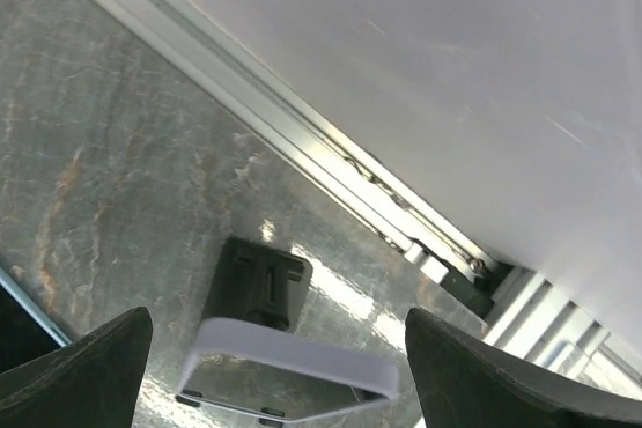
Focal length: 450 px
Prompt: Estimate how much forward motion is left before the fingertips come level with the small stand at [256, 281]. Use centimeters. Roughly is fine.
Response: 12

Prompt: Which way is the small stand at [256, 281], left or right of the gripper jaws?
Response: left

